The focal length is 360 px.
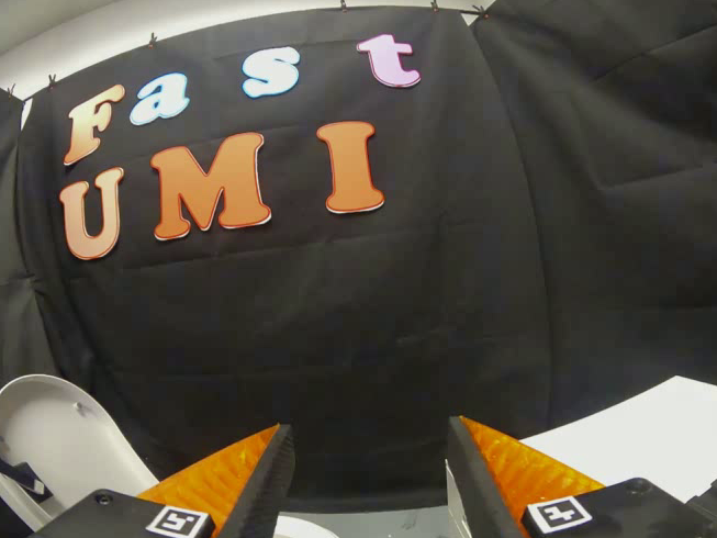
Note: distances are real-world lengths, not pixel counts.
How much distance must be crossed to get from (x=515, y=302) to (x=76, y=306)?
157.6cm

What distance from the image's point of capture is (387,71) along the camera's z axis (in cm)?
109.5

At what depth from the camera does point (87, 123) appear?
1050mm

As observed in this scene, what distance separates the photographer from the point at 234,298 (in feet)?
3.450

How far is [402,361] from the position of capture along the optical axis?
1.051 meters

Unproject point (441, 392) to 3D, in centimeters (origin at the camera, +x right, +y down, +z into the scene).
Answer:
(26.0, 44.3, 104.4)

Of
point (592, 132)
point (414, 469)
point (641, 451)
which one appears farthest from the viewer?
point (414, 469)

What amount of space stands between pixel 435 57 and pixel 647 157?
848mm

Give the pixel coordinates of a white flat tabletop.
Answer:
[679, 439]

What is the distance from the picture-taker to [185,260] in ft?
3.441

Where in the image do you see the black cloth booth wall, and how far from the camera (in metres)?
(338, 313), 1.056 metres

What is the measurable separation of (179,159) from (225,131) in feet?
0.619

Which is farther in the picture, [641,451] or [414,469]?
[414,469]

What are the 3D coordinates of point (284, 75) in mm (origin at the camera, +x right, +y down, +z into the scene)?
(-264, -788, 1081)

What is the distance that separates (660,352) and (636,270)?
278 millimetres

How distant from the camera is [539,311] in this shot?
1.053 meters

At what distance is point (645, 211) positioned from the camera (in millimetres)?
729

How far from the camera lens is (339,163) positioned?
3.522ft

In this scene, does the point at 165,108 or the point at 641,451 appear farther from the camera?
the point at 165,108
